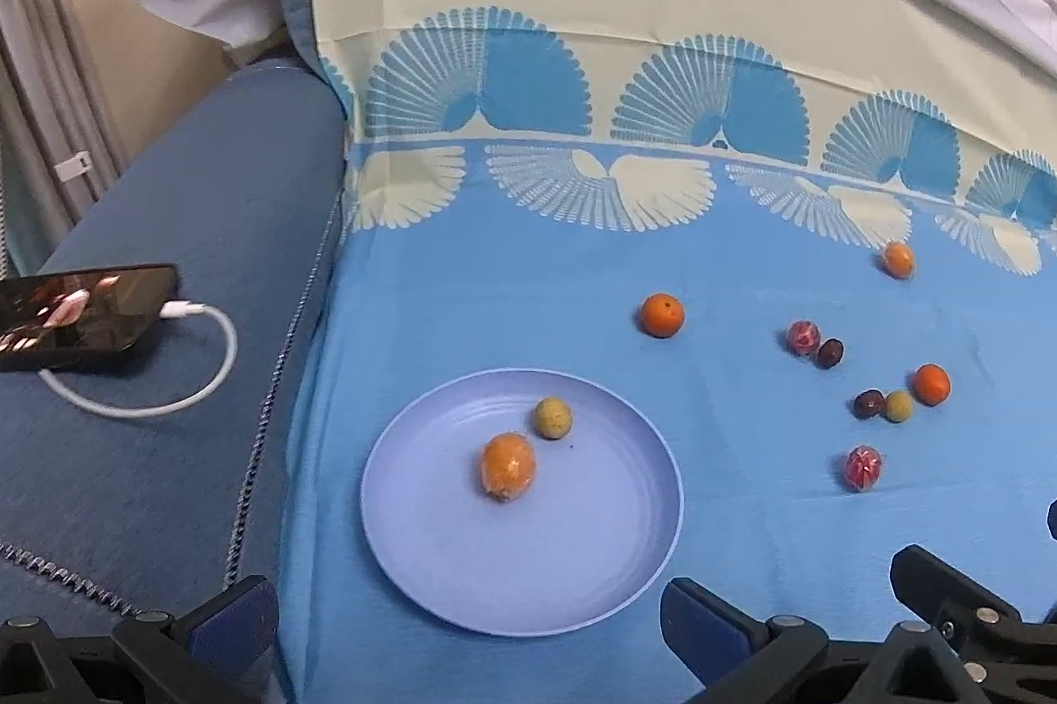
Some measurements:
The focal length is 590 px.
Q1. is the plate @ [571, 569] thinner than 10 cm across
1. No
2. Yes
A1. 1.

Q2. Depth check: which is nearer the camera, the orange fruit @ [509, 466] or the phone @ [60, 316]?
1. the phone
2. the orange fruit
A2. 1.

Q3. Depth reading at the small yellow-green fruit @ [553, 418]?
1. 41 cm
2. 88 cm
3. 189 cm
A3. 1.

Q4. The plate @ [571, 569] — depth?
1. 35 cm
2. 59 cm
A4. 1.

